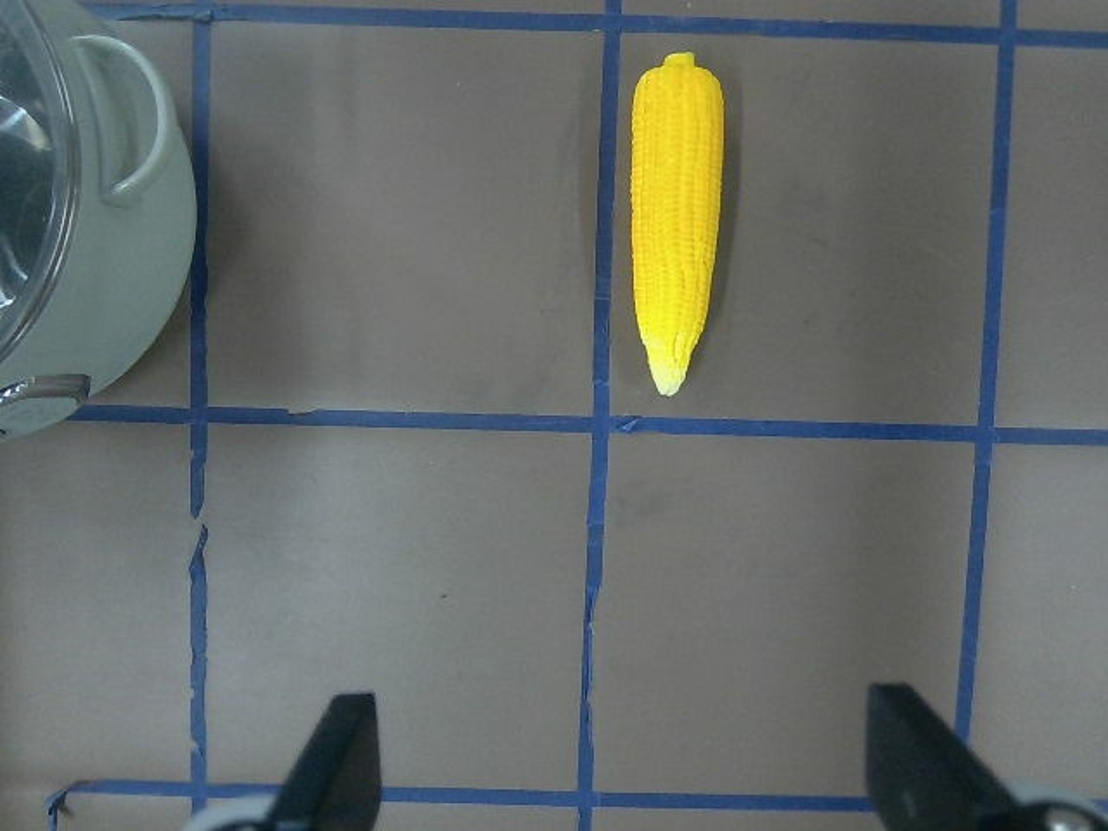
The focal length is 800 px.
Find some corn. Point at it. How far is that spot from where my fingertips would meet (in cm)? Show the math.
Where the fingertips would meet: at (617, 707), depth ≈ 16.0 cm
Corn: at (679, 96), depth ≈ 43.5 cm
Ahead = object depth - fingertip depth = 43.5 - 16.0 = 27.5 cm
Right of the fingertips ≈ 5.5 cm
Down from the fingertips ≈ -23.2 cm
Distance = √(ahead² + right² + down²) = √(27.5² + 5.5² + (-23.2)²) = 36.4 cm
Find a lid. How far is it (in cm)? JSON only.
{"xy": [32, 151], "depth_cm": 43.9}
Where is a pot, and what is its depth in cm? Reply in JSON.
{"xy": [97, 194], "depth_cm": 35.6}
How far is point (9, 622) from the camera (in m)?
0.50
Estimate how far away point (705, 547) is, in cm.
49.7
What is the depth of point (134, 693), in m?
0.50
